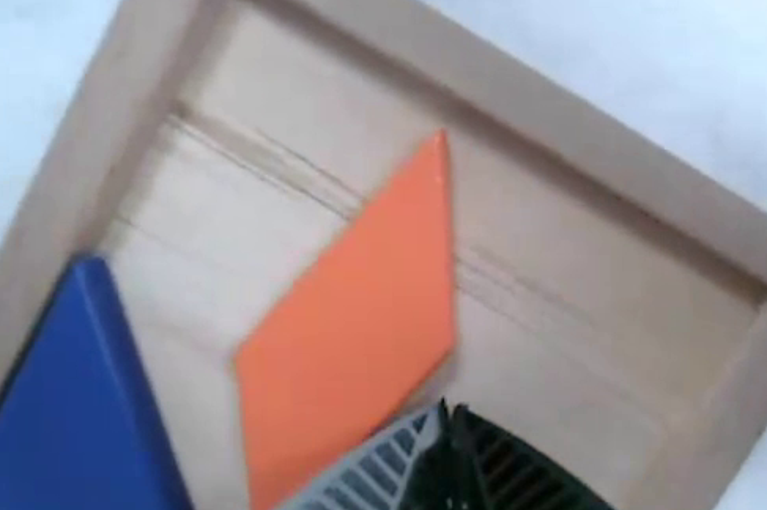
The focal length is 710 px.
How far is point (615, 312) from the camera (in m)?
0.120
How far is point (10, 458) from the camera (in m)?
0.120
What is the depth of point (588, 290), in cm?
11.9
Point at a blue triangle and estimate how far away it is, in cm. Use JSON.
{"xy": [71, 450], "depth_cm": 11.9}
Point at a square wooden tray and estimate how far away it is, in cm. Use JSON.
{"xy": [725, 260], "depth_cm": 11.6}
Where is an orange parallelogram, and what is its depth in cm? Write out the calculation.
Pixel: (355, 339)
Edge pixels: (296, 278), (418, 388)
Size in pixels = √((418 − 296)² + (388 − 278)²) = 164 px
Actual size ≈ 2.8 cm
Distance = focal length × actual size ÷ size in pixels = 710 × 2.8 ÷ 164 = 12.1 cm
